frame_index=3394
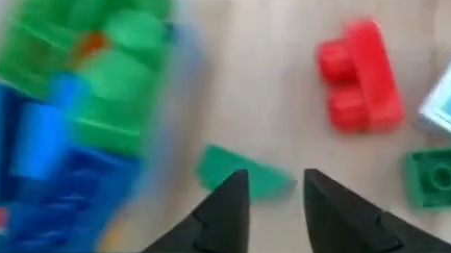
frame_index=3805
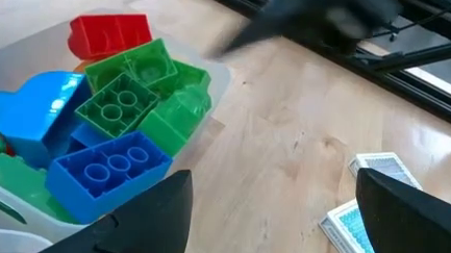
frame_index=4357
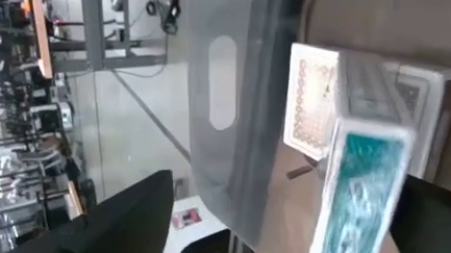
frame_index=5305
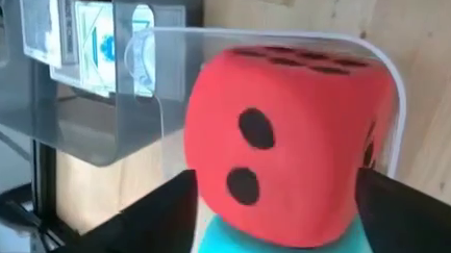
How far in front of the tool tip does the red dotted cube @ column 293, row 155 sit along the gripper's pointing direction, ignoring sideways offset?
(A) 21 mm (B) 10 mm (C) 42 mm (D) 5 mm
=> (A) 21 mm
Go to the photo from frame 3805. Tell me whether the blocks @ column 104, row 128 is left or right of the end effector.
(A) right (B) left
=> (B) left
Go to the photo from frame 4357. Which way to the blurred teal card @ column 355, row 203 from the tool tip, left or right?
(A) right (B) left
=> (A) right
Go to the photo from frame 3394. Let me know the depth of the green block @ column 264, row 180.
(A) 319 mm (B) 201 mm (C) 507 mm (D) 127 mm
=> (B) 201 mm
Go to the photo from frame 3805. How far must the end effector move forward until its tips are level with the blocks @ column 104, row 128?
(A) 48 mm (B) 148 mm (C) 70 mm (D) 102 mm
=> (D) 102 mm
